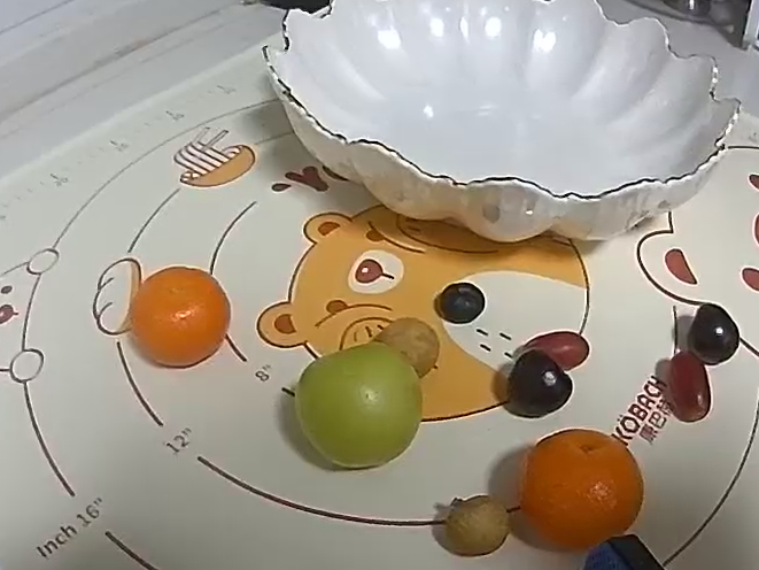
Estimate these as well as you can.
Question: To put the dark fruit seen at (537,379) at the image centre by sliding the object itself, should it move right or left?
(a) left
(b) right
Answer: a

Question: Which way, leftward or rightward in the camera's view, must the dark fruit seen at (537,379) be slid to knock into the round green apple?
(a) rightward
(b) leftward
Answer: b

